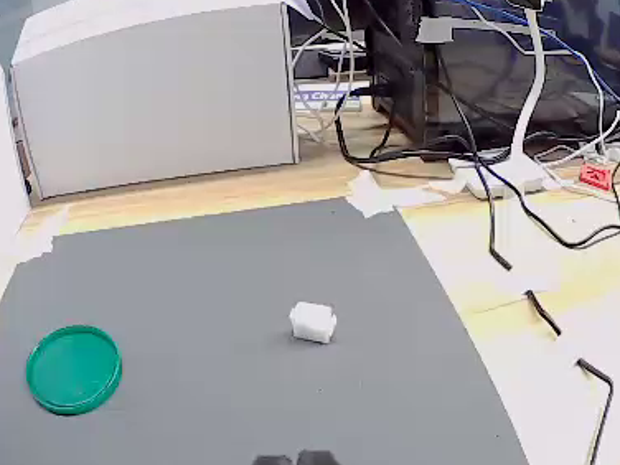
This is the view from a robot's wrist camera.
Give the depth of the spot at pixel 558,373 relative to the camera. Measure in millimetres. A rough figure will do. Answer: 245
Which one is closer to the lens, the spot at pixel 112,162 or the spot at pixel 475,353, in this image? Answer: spot at pixel 475,353
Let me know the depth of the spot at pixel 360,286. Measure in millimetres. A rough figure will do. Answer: 350
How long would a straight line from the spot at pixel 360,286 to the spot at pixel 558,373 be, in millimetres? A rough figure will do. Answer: 176
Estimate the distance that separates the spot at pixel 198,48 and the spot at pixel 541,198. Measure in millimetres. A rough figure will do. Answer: 396
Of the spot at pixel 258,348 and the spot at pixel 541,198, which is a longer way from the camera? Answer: spot at pixel 541,198
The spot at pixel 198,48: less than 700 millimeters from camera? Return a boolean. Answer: True
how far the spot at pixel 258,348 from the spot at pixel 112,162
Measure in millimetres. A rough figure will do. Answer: 323
